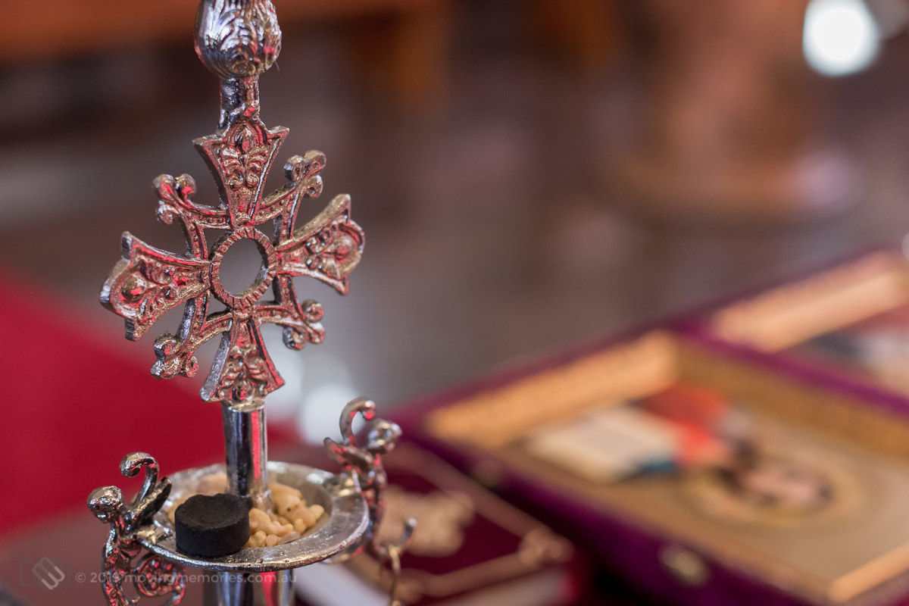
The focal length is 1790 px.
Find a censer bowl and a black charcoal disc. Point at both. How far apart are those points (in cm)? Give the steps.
Censer bowl: at (282, 555), depth ≈ 79.3 cm
Black charcoal disc: at (212, 525), depth ≈ 78.8 cm
Offset across the image ≈ 3.4 cm
Depth offset = 79.3 - 78.8 = 0.5 cm
Distance = √(offset across the image² + depth offset²) = √(3.4² + 0.5²) = 3.4 cm
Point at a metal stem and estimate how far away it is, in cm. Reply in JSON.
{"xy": [247, 451], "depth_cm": 83.0}
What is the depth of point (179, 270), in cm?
79.0
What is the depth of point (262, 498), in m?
0.835
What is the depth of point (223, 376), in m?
0.807
